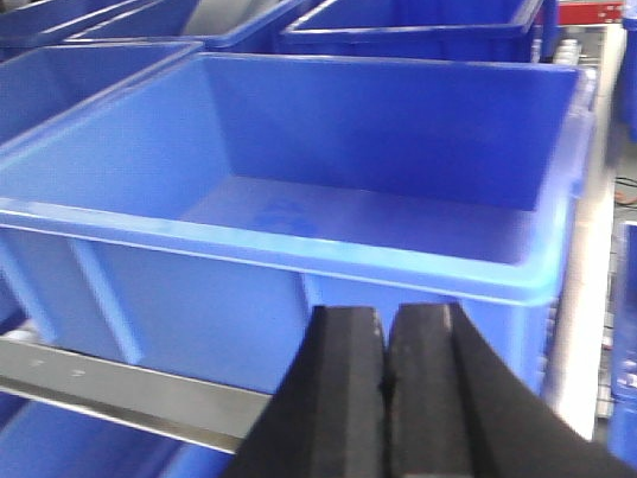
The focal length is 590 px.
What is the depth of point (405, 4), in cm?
117.3
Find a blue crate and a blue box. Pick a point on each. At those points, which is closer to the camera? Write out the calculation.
Blue crate: at (467, 7), depth ~ 112.6 cm
Blue box: at (220, 201), depth ~ 73.1 cm
Depths: 73.1 < 112.6
Closer to the camera: blue box
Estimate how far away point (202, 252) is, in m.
0.374
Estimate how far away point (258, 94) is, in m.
0.720
